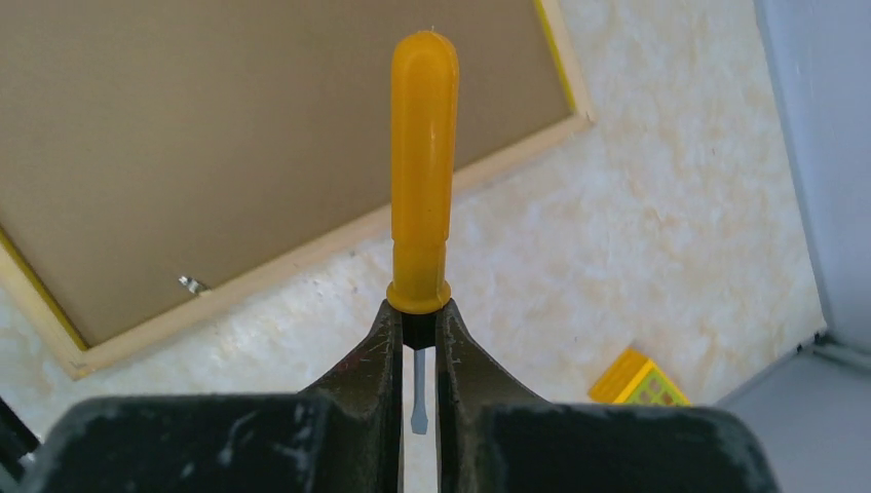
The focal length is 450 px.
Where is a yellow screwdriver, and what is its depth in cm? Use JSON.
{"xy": [424, 72], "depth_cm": 9.7}
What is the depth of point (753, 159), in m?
0.450
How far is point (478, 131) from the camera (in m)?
0.362
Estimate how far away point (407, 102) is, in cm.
10.0
